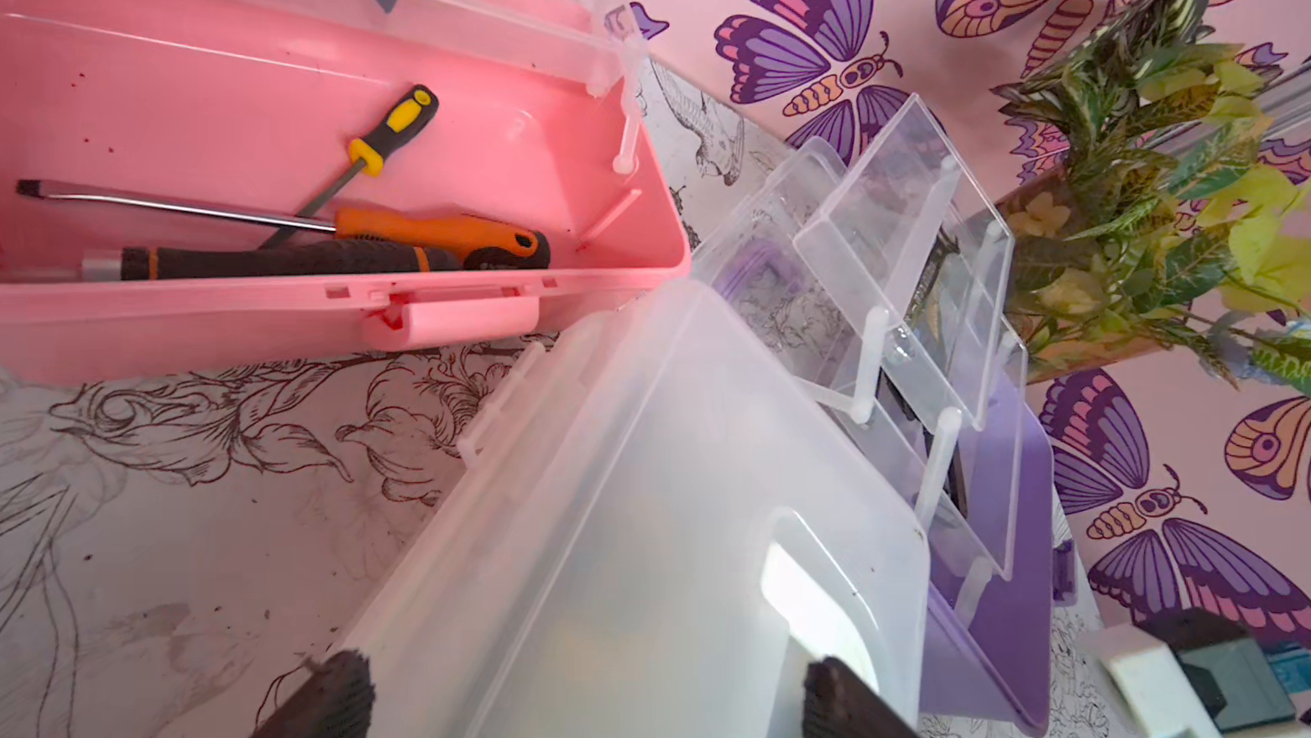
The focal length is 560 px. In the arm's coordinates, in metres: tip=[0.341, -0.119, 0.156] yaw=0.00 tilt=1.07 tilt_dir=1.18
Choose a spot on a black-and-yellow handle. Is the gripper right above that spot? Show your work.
Black-and-yellow handle: at (414, 110)
Going straight down, the gripper lands at: (360, 684)
Offset right in the image: about -0.023 m, after correcting for the viewing angle (in raw pixels, the point is right of the landing spot)
Offset up in the image: about 0.237 m
Image right, in the arm's axes = (cos(yaw), sin(yaw)) = (cos(0.00), sin(0.00)) = (1.000, 0.000)
Image up, in the arm's axes = (-sin(yaw), cos(yaw)) = (0.000, 1.000)
Move = offset right * image right + offset up * image up = -0.023 * (1.000, 0.000) + 0.237 * (0.000, 1.000) = (-0.023, 0.237) m
Target = tip + move = (0.341, -0.119) + (-0.023, 0.237) = (0.318, 0.118) m
Length of the move = sqrt((-0.023)^2 + 0.237^2) = 0.238 m
Lined up (within 0.02 m)? 0.238 >= 0.02, so no
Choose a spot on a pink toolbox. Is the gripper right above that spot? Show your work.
Pink toolbox: at (101, 36)
Going straight down, the gripper lands at: (360, 684)
Offset right in the image: about -0.141 m
Offset up in the image: about 0.216 m
Image right, in the arm's axes = (cos(yaw), sin(yaw)) = (cos(0.00), sin(0.00)) = (1.000, 0.000)
Image up, in the arm's axes = (-sin(yaw), cos(yaw)) = (0.000, 1.000)
Move = offset right * image right + offset up * image up = -0.141 * (1.000, 0.000) + 0.216 * (0.000, 1.000) = (-0.141, 0.216) m
Target = tip + move = (0.341, -0.119) + (-0.141, 0.216) = (0.200, 0.097) m
Length of the move = sqrt((-0.141)^2 + 0.216^2) = 0.258 m
Lined up (within 0.02 m)? 0.258 >= 0.02, so no
